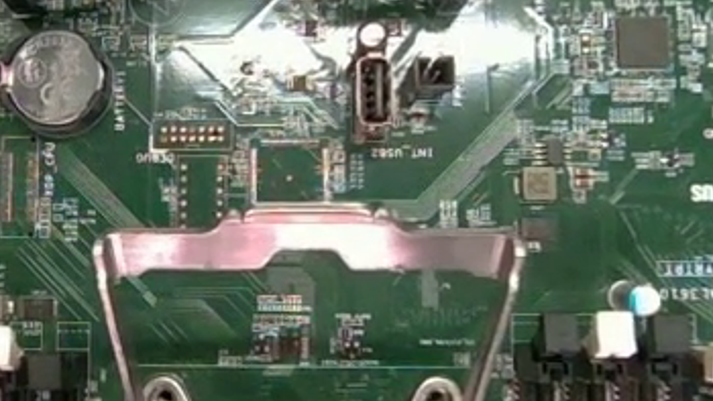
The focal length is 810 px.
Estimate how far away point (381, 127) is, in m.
0.17
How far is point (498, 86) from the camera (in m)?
0.17
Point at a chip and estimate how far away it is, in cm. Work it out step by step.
Location: (640, 35)
Edge pixels: (616, 42), (669, 42)
Apparent size = 669 − 616 = 53 px
Real size ≈ 1.1 cm
Distance from the camera = focal length × real size / apparent size = 810 × 1.1 / 53 = 16.8 cm
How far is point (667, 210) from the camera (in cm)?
16.5
